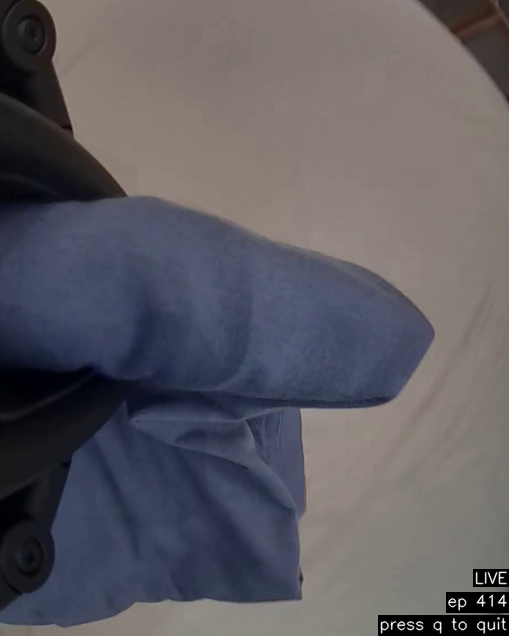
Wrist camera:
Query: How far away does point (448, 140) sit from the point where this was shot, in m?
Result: 0.306 metres
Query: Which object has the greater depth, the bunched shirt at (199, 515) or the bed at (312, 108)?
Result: The bed
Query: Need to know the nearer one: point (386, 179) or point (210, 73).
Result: Point (210, 73)
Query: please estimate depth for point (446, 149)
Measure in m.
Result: 0.301 metres
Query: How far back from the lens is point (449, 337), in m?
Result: 0.284 metres
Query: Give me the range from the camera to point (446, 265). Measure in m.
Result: 0.283 metres
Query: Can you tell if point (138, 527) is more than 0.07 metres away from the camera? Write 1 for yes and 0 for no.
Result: 1
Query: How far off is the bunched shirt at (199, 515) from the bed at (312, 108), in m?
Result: 0.285 metres
